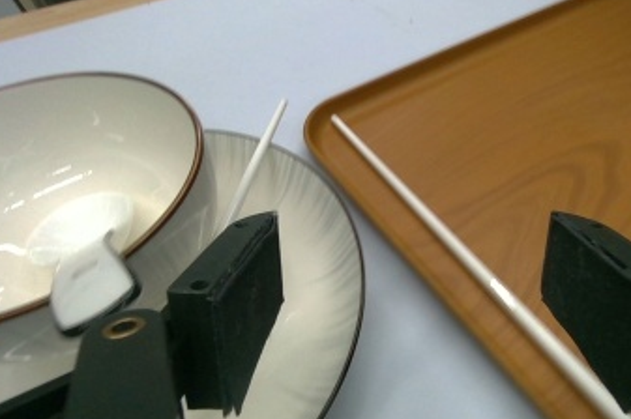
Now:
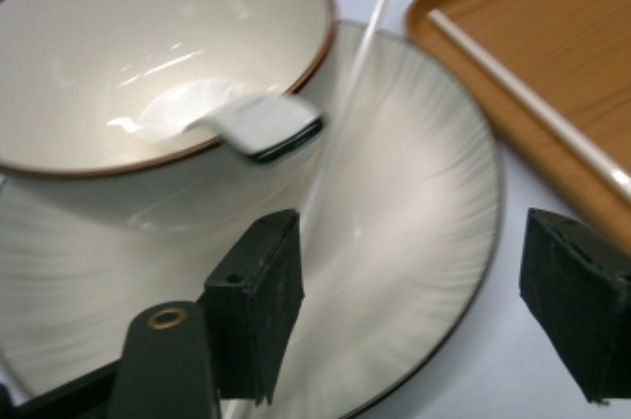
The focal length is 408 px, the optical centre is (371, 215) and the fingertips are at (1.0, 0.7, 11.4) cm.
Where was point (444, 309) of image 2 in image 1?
out of view
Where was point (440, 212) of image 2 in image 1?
[320, 317]
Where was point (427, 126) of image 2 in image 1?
[315, 229]
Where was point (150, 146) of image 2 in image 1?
[45, 269]
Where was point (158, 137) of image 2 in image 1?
[53, 258]
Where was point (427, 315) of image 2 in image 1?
out of view
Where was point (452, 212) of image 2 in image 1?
[330, 316]
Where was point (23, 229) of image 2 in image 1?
out of view
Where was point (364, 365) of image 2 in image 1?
out of view
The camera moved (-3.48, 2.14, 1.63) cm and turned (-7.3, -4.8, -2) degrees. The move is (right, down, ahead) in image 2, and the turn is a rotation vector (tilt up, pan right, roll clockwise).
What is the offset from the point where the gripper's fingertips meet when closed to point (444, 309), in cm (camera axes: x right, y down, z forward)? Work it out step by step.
Match in image 1: out of view, so can't triangulate
Depth ~ 12.2 cm
Right of the camera = (x - centre x) * depth / focal length = (444 - 371) * 12.2 / 408 = 2.2 cm
Down from the camera = (y - centre y) * depth / focal length = (309 - 215) * 12.2 / 408 = 2.8 cm
From the fingertips = (right, down, depth) - fingertips = (2.2, 2.8, 12.2) - (1.0, 0.7, 11.4) = (1.2, 2.1, 0.8) cm
Between the fingers? no
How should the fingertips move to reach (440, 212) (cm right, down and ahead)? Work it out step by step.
Match in image 1: (320, 317)
Lens distortion: small
With the camera's turn undone = (320, 317) rotated by (7.3, 4.8, 2) degrees = (353, 261)
Parallax in x = 353 - 440 = -87 px
Pixels from centre = 353 - 371 = -18 px
Depth = (focal length * move right - pixels from centre * move ahead) / parallax = (408 * (-3.48) - (-18) * 1.63) / (-87) = (-1419.84 - (-29.34)) / (-87) = -1390.5 / (-87) = 16.0 cm
Right of the camera = (x - centre x) * depth / focal length = (440 - 371) * 16.0 / 408 = 2.7 cm
Down from the camera = (y - centre y) * depth / focal length = (212 - 215) * 16.0 / 408 = -0.1 cm
From the fingertips = (right, down, depth) - fingertips = (2.7, -0.1, 16.0) - (1.0, 0.7, 11.4) = (1.7, -0.8, 4.6) cm
Between the fingers? no
